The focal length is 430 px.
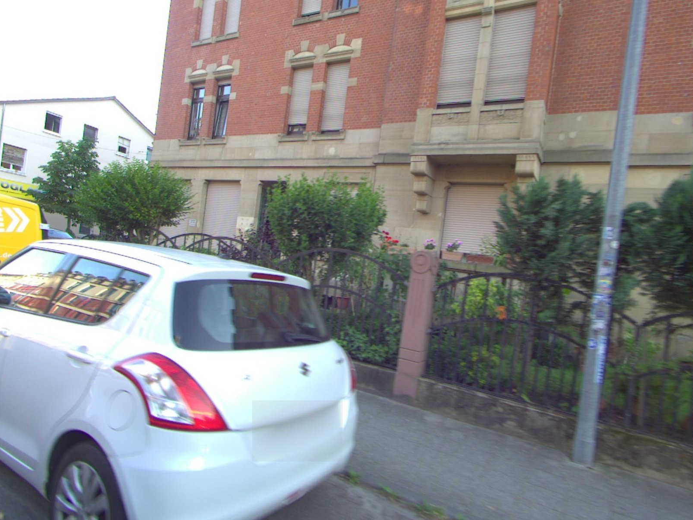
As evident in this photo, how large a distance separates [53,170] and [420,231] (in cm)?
2496

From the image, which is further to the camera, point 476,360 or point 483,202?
point 483,202

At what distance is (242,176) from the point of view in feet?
48.3

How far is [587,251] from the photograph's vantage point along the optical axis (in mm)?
4309

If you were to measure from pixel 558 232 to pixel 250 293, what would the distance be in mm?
3494

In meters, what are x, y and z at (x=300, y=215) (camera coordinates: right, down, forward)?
(-0.64, -0.58, 5.89)

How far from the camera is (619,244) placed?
13.0 feet

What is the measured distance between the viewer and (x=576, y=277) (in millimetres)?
4325

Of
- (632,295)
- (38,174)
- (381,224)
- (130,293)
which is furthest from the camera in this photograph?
(38,174)

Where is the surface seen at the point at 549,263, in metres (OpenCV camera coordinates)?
(2.23, 0.04, 4.73)

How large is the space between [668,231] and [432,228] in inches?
278

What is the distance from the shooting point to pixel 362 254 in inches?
235

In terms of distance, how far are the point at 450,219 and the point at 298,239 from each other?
19.5 feet

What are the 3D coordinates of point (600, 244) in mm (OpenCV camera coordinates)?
(2655, -154, 4520)

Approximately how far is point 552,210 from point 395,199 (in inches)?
269

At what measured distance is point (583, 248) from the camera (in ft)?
14.2

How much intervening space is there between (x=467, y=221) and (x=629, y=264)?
6.41 meters

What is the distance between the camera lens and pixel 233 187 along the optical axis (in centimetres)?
1520

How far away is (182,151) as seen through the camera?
1636 centimetres

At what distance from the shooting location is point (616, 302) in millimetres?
3927

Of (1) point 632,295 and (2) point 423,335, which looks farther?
(2) point 423,335

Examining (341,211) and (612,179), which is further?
(341,211)

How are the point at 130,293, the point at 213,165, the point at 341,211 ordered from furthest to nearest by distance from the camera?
1. the point at 213,165
2. the point at 341,211
3. the point at 130,293
